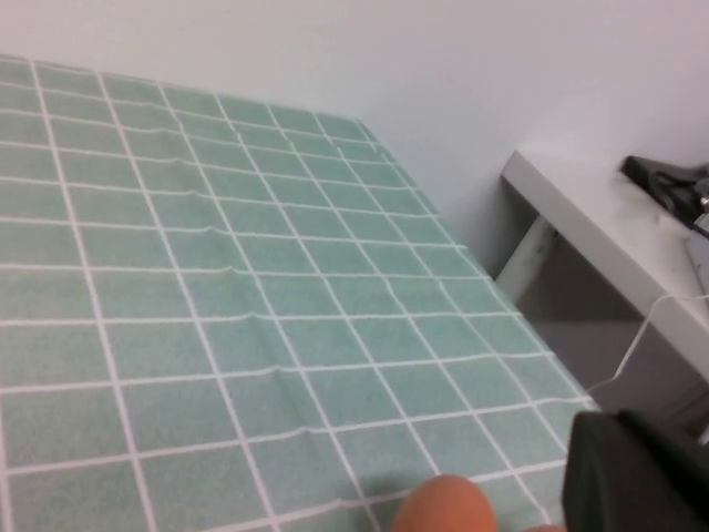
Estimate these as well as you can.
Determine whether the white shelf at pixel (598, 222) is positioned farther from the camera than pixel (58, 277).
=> yes
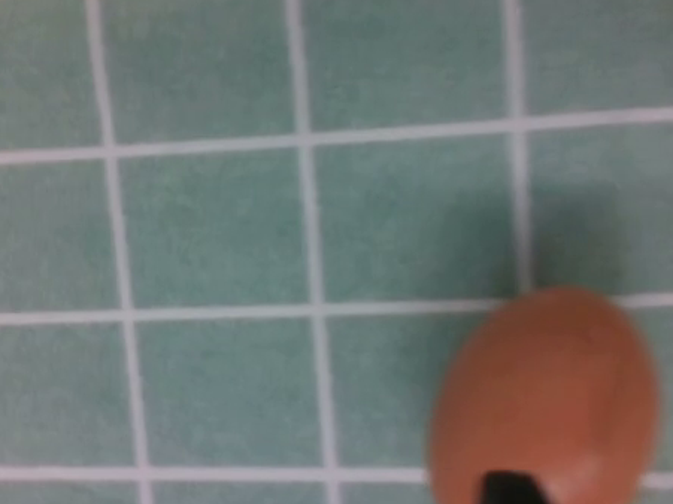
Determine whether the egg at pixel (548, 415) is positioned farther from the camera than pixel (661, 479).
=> no
